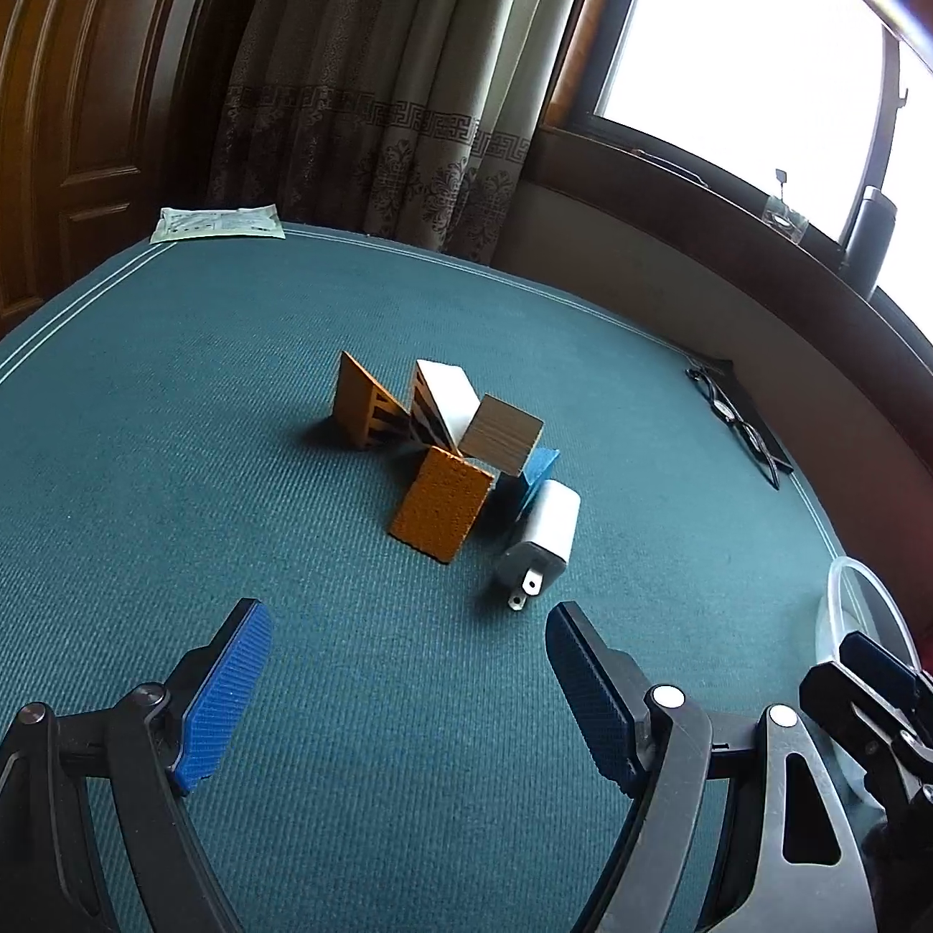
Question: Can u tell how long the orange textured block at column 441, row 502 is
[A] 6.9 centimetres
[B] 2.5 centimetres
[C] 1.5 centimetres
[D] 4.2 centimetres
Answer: D

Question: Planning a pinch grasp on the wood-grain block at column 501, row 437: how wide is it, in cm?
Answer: 2.9 centimetres

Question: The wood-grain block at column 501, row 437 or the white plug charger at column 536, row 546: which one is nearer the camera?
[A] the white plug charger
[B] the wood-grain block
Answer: A

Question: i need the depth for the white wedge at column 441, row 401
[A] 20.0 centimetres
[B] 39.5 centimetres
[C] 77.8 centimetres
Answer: A

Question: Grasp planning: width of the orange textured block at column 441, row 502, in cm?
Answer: 3.0 centimetres

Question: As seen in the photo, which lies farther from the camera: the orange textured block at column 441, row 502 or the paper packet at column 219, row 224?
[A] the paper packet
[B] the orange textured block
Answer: A

